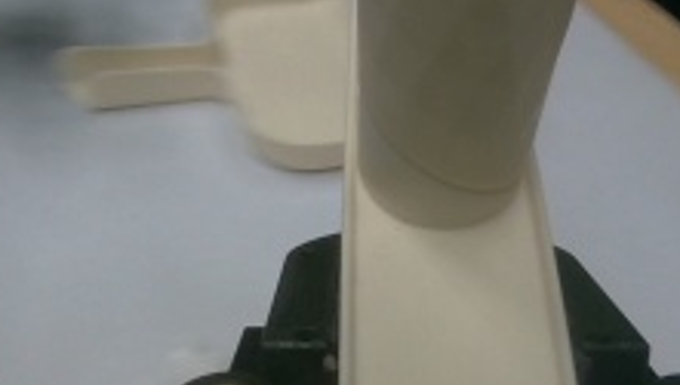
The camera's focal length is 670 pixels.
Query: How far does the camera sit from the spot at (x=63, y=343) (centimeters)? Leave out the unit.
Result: 25.0
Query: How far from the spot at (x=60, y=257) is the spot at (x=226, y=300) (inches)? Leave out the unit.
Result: 2.9
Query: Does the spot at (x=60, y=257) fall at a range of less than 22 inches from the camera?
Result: yes
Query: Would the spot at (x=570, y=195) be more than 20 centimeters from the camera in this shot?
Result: yes
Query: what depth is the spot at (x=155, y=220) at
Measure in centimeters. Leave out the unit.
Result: 30.3
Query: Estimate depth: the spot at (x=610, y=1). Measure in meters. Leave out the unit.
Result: 0.553
